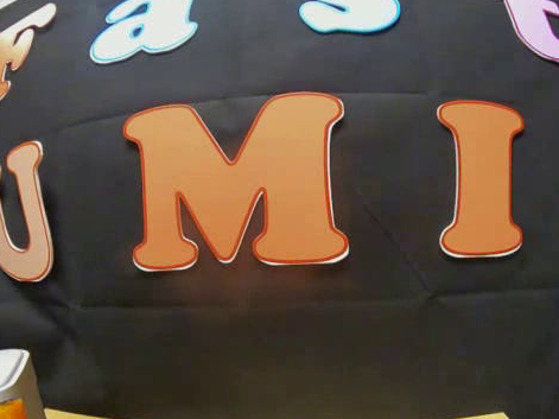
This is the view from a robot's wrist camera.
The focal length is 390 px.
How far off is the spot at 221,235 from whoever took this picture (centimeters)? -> 59.1 cm
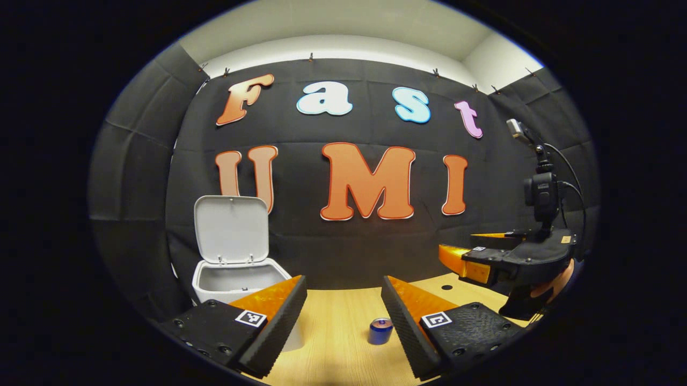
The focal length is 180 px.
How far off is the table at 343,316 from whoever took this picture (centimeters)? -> 46.9 cm
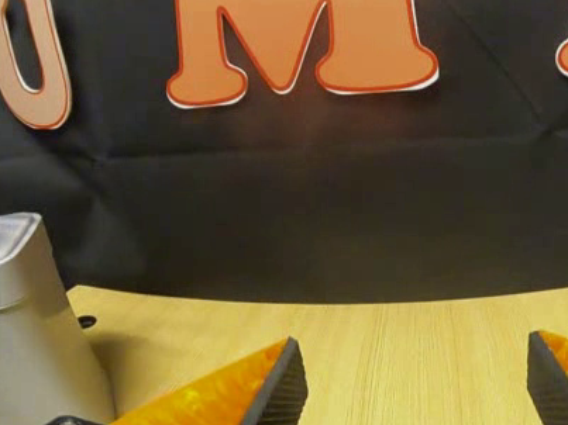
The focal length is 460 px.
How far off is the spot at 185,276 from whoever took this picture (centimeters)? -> 75.4 cm
